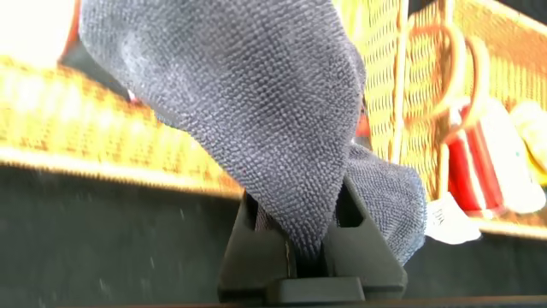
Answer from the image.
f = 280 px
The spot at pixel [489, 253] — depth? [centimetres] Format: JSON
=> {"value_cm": 41.1}
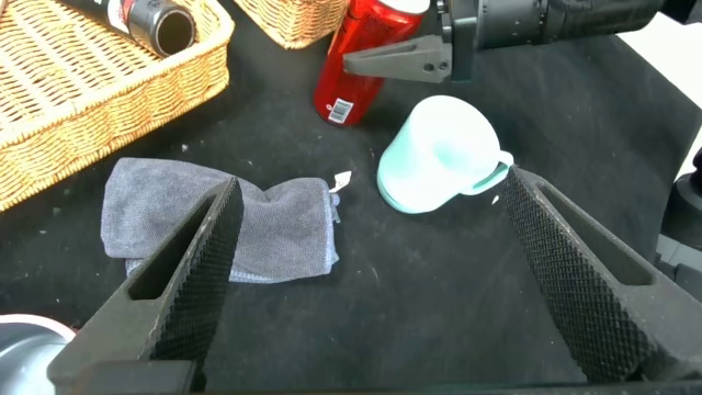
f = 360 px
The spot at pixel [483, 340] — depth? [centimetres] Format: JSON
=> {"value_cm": 31.5}
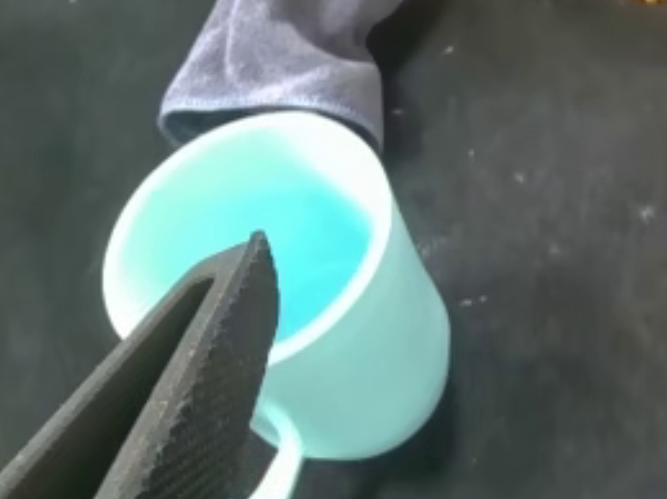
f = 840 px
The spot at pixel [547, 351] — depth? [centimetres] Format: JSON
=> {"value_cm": 28.0}
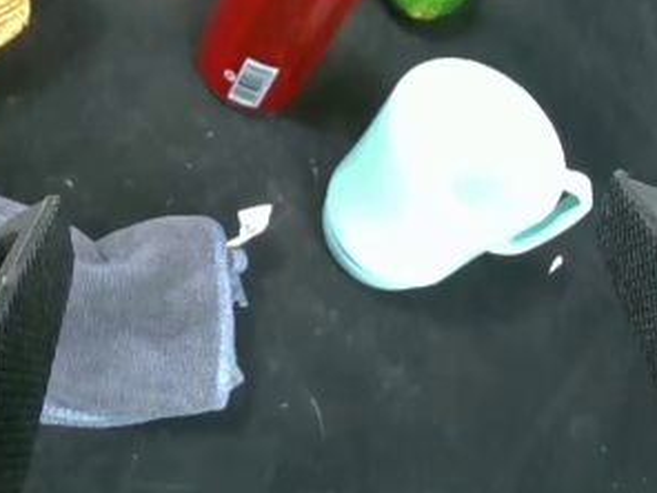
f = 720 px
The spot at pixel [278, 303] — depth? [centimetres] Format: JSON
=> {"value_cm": 32.9}
